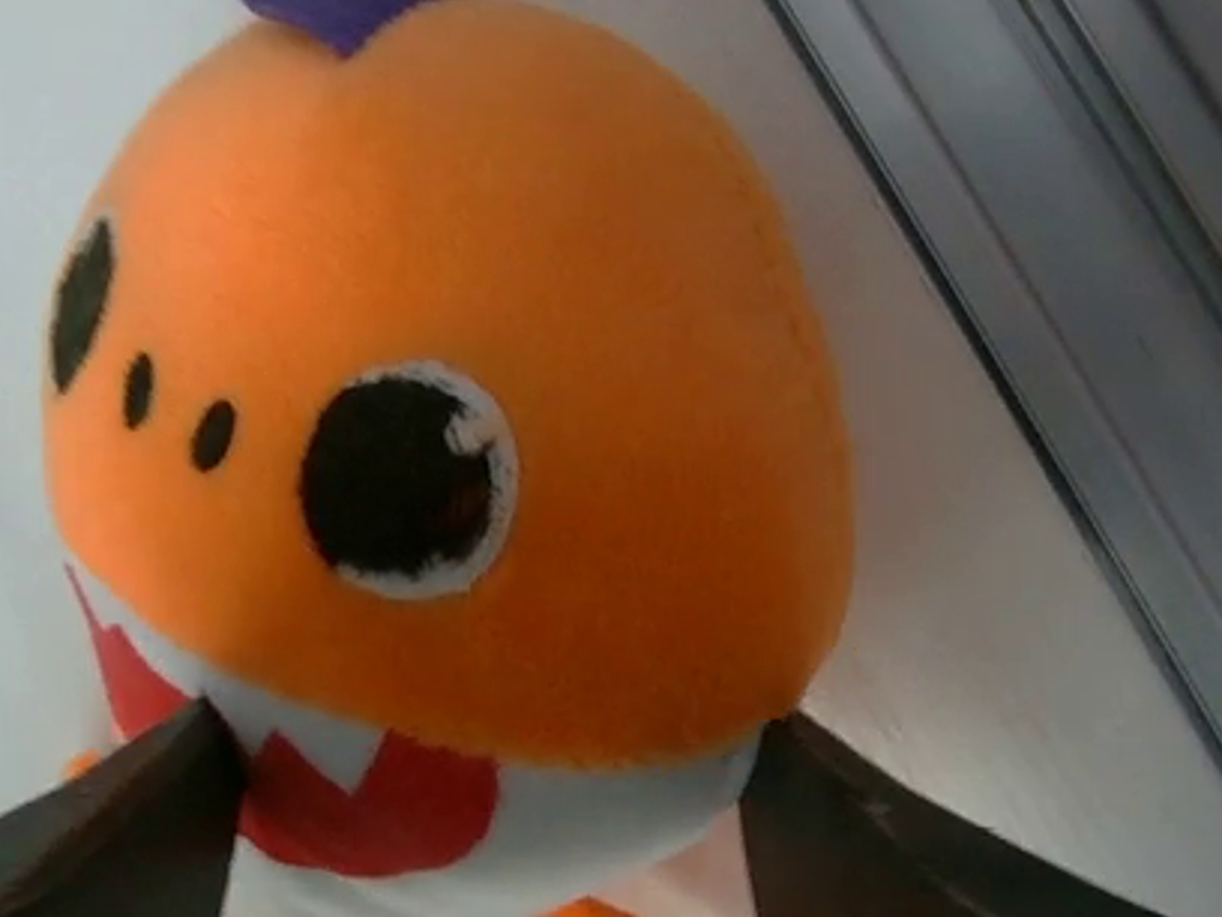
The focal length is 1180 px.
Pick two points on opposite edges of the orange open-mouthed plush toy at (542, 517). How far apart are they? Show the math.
Actual size ≈ 9.1 cm
Opposite edges: (51, 500), (847, 529)
Size in the image = √((847 − 51)² + (529 − 500)²) = 797 px
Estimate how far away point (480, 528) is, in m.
0.111
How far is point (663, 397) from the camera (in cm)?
11.4
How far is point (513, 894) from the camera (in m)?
0.132
